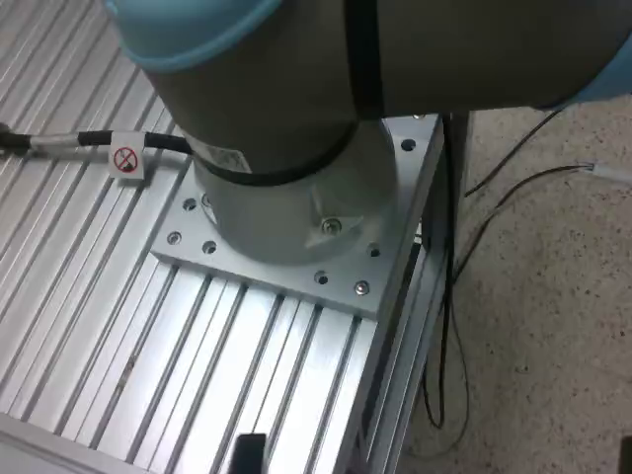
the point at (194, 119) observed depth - 31.1 cm
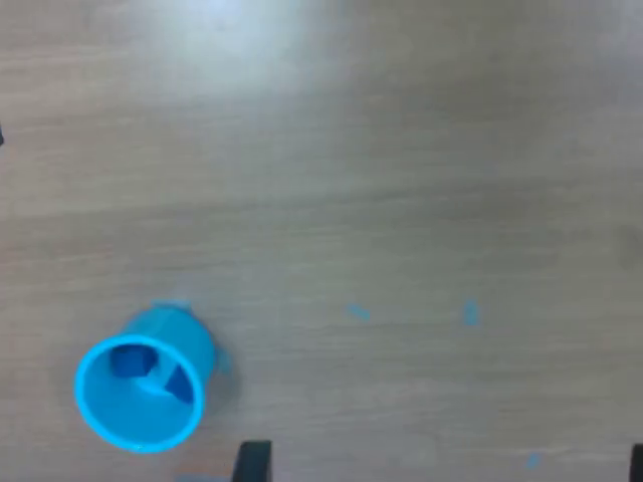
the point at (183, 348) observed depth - 47.0 cm
